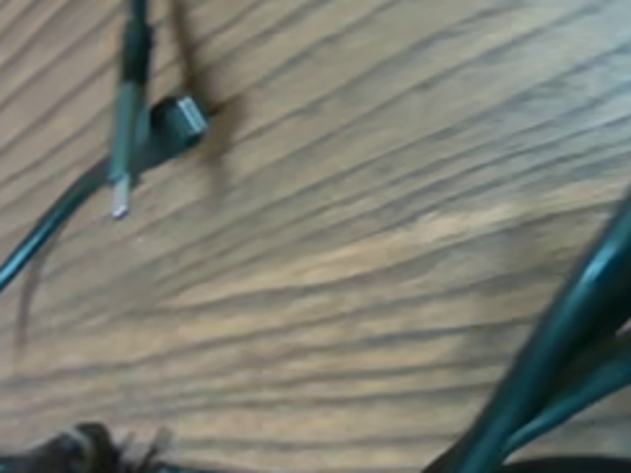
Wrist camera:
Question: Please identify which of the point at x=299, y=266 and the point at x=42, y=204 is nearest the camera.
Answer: point at x=299, y=266

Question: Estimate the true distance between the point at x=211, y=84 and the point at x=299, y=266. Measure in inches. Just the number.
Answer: 1.8

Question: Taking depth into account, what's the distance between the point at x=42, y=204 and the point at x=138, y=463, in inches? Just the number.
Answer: 3.0

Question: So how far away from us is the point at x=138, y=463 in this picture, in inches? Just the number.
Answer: 9.8

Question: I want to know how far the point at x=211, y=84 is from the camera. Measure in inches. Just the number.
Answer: 7.9

